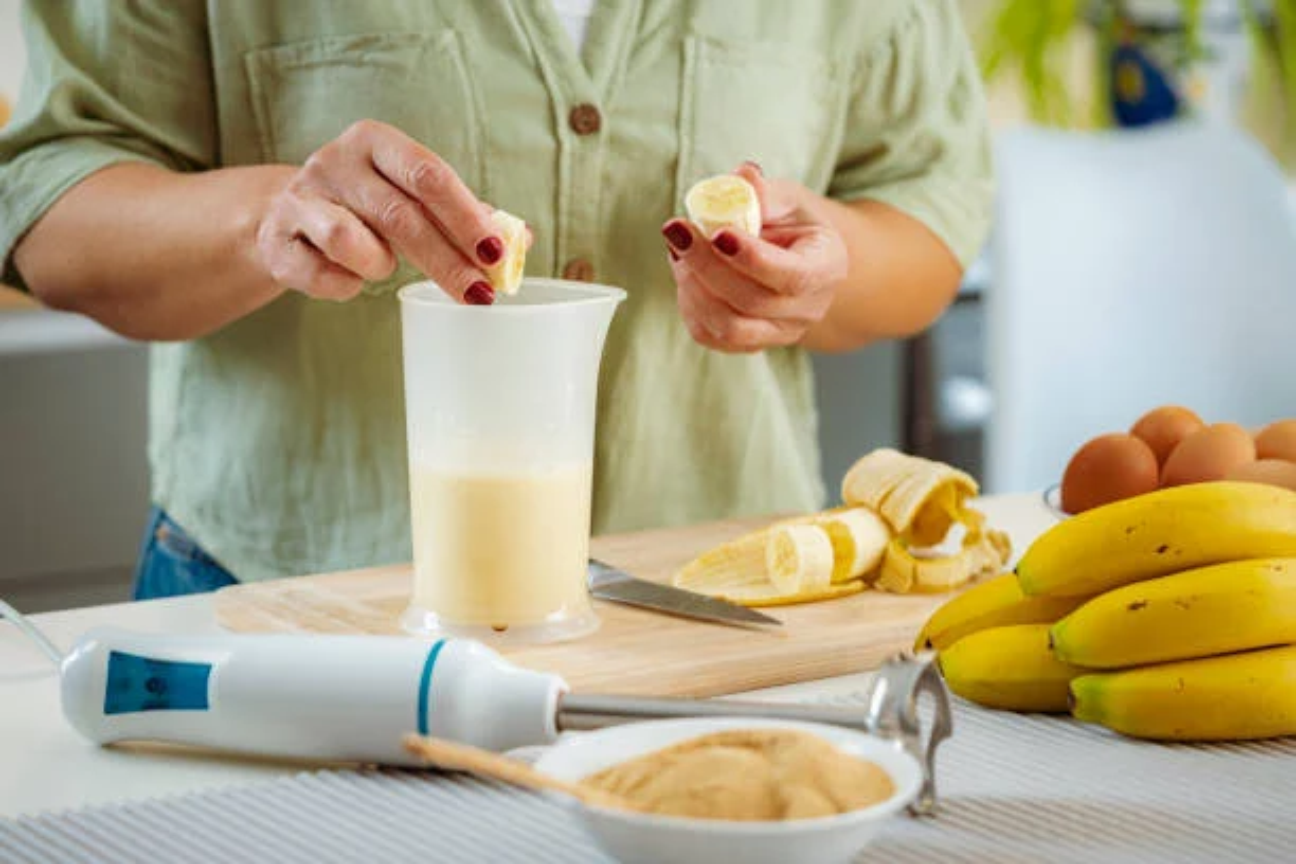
Q1. The plastic measuring cup @ (502, 458) to the kitchen knife @ (668, 598), how far (centimeters)? No need to be exact.
A1. 13 centimetres

Q2. Quick sanity check: the wooden spoon @ (505, 771) more than 200 centimetres out from the camera? Answer yes or no.
A2. no

Q3. So how far is the wooden spoon @ (505, 771) from the immersion blender @ (392, 693) (centimeters)? No need to be exact.
A3. 13 centimetres

Q4. What's the distance between the point at (1261, 708) and the point at (1144, 519) (centimeters)? No need to be exact.
A4. 9 centimetres

